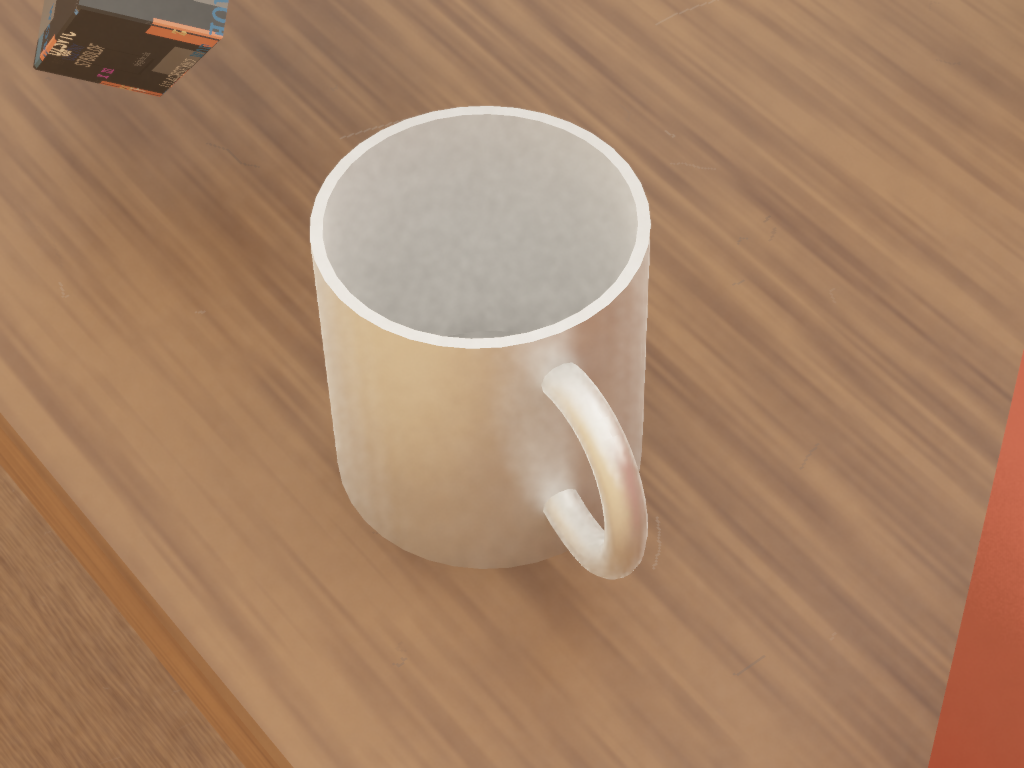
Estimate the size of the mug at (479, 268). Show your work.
Real size ≈ 11.6 cm
Endpoints: (477, 568), (481, 106)
Size in pixels = √((481 - 477)² + (568 - 106)²) = 462 px
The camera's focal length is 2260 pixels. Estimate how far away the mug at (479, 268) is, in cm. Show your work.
Distance = focal length · real size / size in pixels = 2260 · 11.6 / 462 = 56.7 cm
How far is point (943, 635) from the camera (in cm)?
55.8
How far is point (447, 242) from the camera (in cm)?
59.4
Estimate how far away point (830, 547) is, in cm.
57.7
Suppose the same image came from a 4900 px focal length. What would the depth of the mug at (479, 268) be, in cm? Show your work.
Distance = focal length · real size / size in pixels = 4900 · 11.6 / 462 = 123.0 cm
